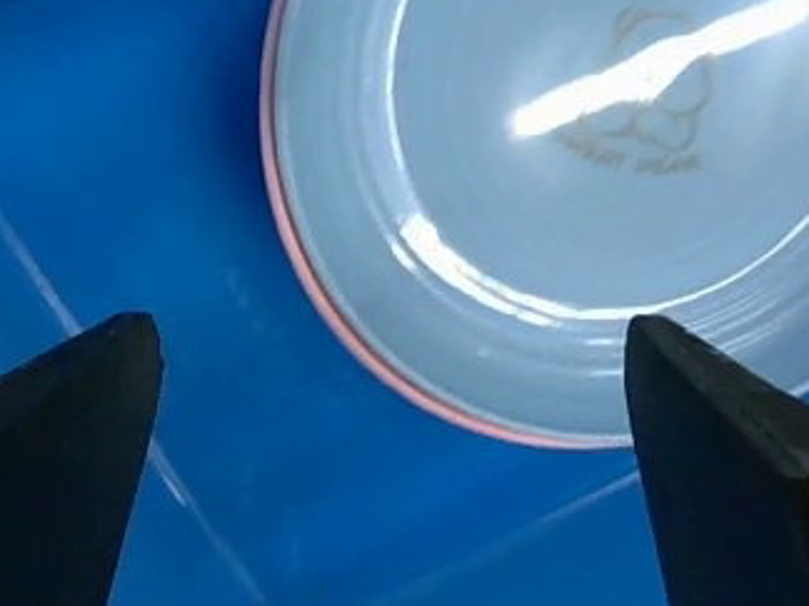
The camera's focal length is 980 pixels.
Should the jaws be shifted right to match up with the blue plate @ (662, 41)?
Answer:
Yep
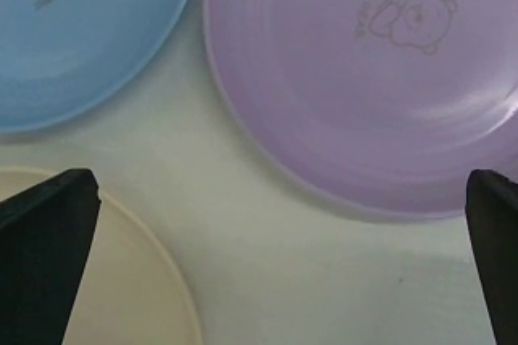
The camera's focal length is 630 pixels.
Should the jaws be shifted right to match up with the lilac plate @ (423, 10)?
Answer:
Yep
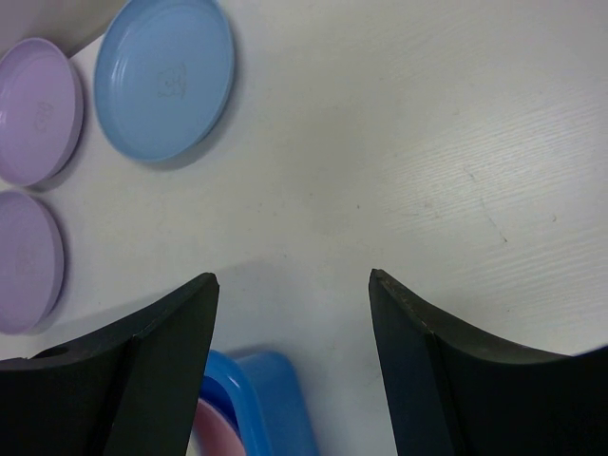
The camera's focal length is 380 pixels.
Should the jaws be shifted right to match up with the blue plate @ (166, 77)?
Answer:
Nope
